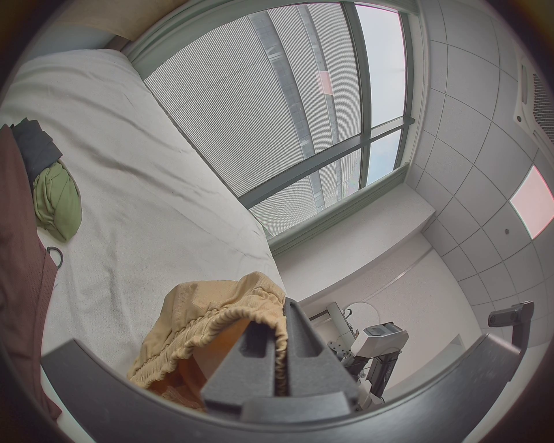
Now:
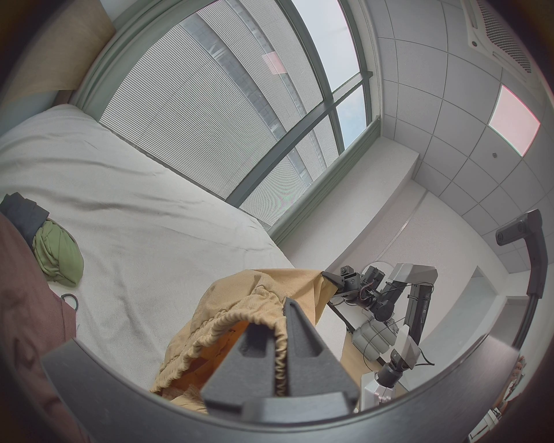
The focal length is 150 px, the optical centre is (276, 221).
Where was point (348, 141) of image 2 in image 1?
[371, 179]
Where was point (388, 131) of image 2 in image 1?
[412, 181]
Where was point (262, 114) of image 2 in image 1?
[300, 128]
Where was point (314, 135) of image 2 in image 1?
[340, 162]
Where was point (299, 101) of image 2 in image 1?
[335, 125]
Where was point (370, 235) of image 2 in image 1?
[365, 275]
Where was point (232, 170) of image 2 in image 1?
[254, 172]
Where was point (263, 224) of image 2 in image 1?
[266, 233]
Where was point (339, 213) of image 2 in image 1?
[342, 245]
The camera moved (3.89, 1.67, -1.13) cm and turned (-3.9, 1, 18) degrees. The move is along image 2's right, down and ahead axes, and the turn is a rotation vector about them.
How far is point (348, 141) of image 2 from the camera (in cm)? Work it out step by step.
Match in image 1: (371, 179)
Lens distortion: too large to triangulate
Estimated depth ≈ 210.1 cm
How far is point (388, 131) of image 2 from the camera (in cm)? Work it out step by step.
Match in image 1: (412, 181)
Lens distortion: too large to triangulate
Estimated depth ≈ 200.4 cm
